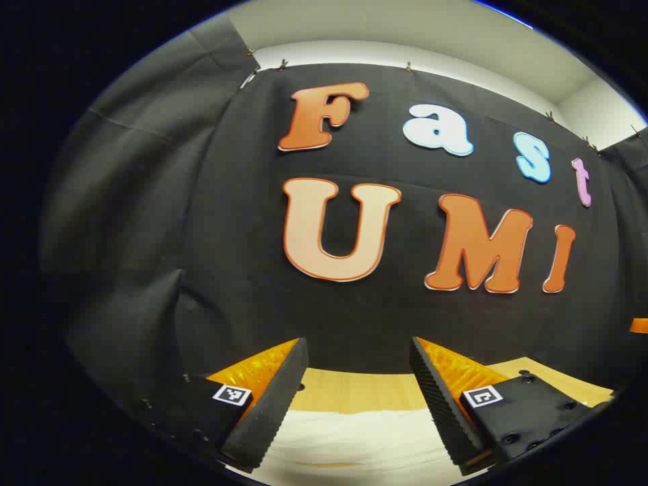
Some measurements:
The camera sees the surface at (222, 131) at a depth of 65.0 centimetres.
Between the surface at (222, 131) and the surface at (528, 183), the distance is 123.7 centimetres.
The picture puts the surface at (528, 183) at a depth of 55.4 centimetres.
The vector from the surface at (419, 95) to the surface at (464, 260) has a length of 78.7 centimetres.
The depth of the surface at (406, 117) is 63.8 centimetres.
